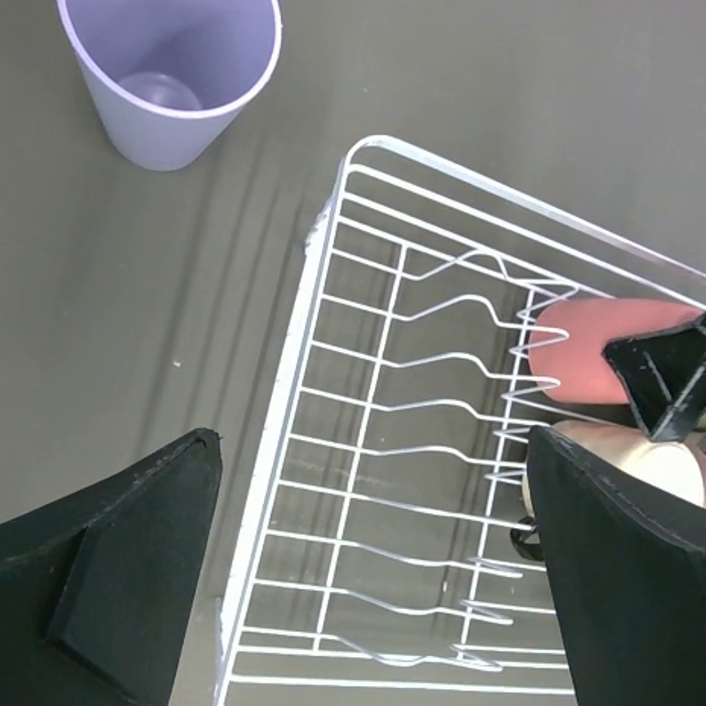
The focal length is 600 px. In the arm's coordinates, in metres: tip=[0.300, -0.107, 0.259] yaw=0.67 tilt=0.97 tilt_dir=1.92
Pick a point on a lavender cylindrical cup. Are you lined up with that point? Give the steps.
Lavender cylindrical cup: at (172, 69)
Going straight down, the gripper lands at: (213, 407)
Error right in the image ≈ -0.027 m
Error up in the image ≈ 0.200 m
Image right, in the arm's axes = (cos(yaw), sin(yaw)) = (cos(0.67), sin(0.67)) = (0.784, 0.621)
Image up, in the arm's axes = (-sin(yaw), cos(yaw)) = (-0.621, 0.784)
Move = error right × image right + error up × image up = -0.027 × (0.784, 0.621) + 0.200 × (-0.621, 0.784) = (-0.145, 0.140) m
Goal = tip + move = (0.300, -0.107) + (-0.145, 0.140) = (0.155, 0.033) m
Length of the move = √((-0.145)² + 0.140²) = 0.202 m
Lined up (within 0.02 m)? 0.202 ≥ 0.02, so no
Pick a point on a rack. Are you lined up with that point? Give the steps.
Rack: at (381, 603)
Going straight down, the gripper lands at: (213, 407)
Error right in the image ≈ 0.113 m
Error up in the image ≈ -0.137 m
Image right, in the arm's axes = (cos(yaw), sin(yaw)) = (cos(0.67), sin(0.67)) = (0.784, 0.621)
Image up, in the arm's axes = (-sin(yaw), cos(yaw)) = (-0.621, 0.784)
Move = error right × image right + error up × image up = 0.113 × (0.784, 0.621) + (-0.137) × (-0.621, 0.784) = (0.174, -0.037) m
Goal = tip + move = (0.300, -0.107) + (0.174, -0.037) = (0.474, -0.144) m
Length of the move = √(0.174² + (-0.037)²) = 0.178 m
Lined up (within 0.02 m)? 0.178 ≥ 0.02, so no
